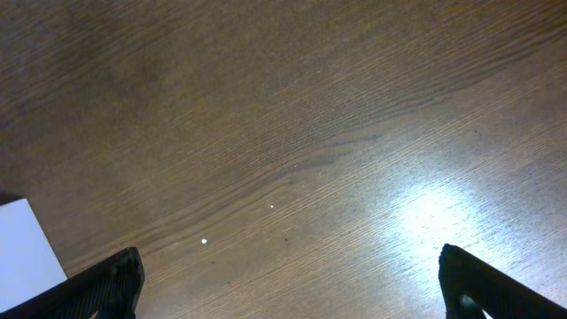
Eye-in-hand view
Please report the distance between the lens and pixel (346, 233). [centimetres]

~28.7 centimetres

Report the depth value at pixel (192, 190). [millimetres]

~271 millimetres

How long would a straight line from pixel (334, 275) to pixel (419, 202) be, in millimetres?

~113 millimetres

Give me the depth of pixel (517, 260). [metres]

~0.304 metres

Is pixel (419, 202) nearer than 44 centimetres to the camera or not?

Yes

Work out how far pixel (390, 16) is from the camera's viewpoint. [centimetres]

~25.7 centimetres

